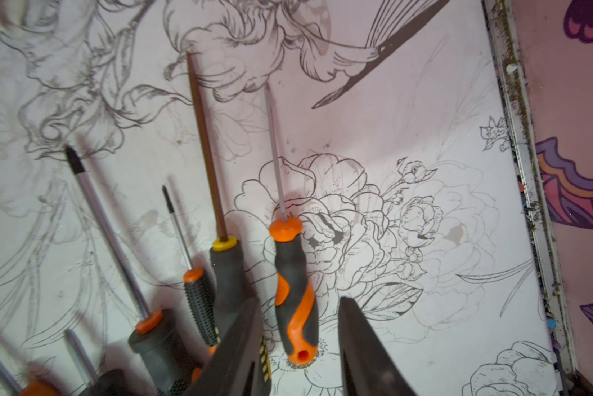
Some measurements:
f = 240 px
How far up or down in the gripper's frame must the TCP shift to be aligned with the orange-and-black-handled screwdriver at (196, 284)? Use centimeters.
Down 2.9 cm.
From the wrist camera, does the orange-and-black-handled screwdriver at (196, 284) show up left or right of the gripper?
Left.
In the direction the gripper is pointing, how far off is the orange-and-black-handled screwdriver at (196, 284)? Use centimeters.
3.8 cm.
